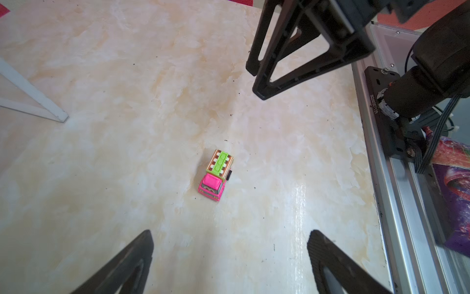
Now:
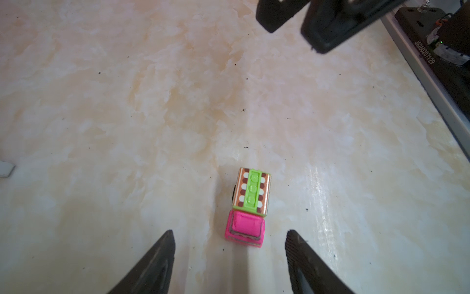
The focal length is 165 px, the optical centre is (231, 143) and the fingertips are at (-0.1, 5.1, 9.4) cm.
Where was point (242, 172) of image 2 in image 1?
[216, 152]
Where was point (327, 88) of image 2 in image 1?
[295, 113]
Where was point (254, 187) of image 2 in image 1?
[221, 161]
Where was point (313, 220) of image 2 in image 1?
[257, 195]
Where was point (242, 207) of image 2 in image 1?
[210, 171]
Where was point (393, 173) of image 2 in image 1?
[319, 179]
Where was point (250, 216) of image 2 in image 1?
[215, 177]
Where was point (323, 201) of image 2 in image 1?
[266, 185]
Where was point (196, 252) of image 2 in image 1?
[177, 196]
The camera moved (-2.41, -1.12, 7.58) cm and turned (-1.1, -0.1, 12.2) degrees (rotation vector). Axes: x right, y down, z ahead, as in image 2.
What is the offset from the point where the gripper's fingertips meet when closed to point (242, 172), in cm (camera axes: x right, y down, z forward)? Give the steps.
Same point in image 1: (216, 152)
Lens distortion: small
Without the rotation = (216, 152) rotated by (1.1, 0.1, -12.2) degrees = (218, 152)
Shift in x = 218 - 242 = -24 px
Pixels from centre = 218 - 231 = -13 px
Depth = (focal length * move right - pixels from centre * move ahead) / shift = (165 * (-2.41) - (-13) * 7.58) / (-24) = (-397.65 - (-98.54)) / (-24) = -299.11 / (-24) = 12.5 cm
Right of the camera = (x - centre x) * depth / focal length = (242 - 231) * 12.5 / 165 = 0.8 cm
Down from the camera = (y - centre y) * depth / focal length = (172 - 143) * 12.5 / 165 = 2.2 cm
Offset = (right, down, depth) - fingertips = (0.8, 2.2, 12.5) - (-0.1, 5.1, 9.4) = (0.9, -2.9, 3.1) cm
Between the fingers? no
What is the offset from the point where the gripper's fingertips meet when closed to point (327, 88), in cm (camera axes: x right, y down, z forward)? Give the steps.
Same point in image 1: (295, 113)
Lens distortion: small
Without the rotation = (295, 113) rotated by (1.1, 0.1, -12.2) degrees = (287, 97)
Shift in x = 287 - 327 = -40 px
Pixels from centre = 287 - 231 = 56 px
Depth = (focal length * move right - pixels from centre * move ahead) / shift = (165 * (-2.41) - 56 * 7.58) / (-40) = (-397.65 - 424.48) / (-40) = -822.13 / (-40) = 20.6 cm
Right of the camera ~ 12.1 cm
Down from the camera ~ -6.4 cm
Offset = (right, down, depth) - fingertips = (12.1, -6.4, 20.6) - (-0.1, 5.1, 9.4) = (12.2, -11.5, 11.2) cm
Between the fingers? no
